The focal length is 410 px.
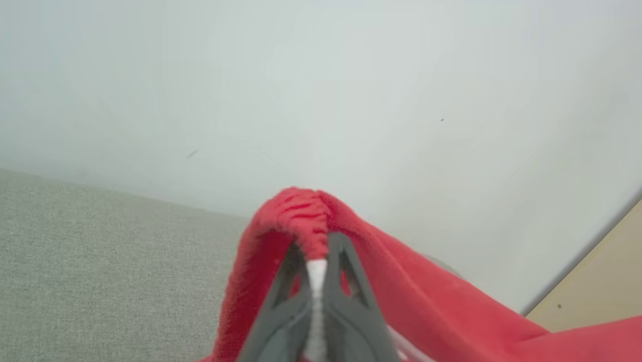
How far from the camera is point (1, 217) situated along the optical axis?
0.941ft

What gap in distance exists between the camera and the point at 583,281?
125.9 centimetres

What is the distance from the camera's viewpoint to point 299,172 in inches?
26.62

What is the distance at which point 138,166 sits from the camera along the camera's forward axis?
0.555m

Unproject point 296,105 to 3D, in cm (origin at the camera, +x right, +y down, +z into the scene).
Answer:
(-3.7, -11.1, 61.7)

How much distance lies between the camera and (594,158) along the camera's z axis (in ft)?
3.407

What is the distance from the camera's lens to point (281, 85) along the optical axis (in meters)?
0.591

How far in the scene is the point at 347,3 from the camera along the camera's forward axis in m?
0.576

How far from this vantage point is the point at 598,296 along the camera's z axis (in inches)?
47.55

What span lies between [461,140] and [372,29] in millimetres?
312

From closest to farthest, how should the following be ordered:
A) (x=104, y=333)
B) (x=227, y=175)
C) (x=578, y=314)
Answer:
1. (x=104, y=333)
2. (x=227, y=175)
3. (x=578, y=314)

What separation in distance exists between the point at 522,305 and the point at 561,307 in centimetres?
11.9

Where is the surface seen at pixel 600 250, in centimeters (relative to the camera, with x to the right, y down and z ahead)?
(88.8, 21.8, 124.4)

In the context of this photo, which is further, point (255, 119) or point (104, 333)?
point (255, 119)

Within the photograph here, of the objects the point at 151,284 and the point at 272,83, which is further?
the point at 272,83

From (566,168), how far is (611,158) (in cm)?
17.8

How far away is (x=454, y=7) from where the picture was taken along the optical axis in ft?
2.134

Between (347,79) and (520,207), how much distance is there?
63.8 cm

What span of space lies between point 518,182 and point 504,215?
0.311 feet

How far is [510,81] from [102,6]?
67.7 cm

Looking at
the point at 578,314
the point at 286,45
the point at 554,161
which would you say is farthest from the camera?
the point at 578,314

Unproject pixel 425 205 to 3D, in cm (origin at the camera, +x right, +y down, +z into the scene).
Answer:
(22.1, 5.3, 85.3)

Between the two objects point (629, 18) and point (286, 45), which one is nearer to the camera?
point (286, 45)
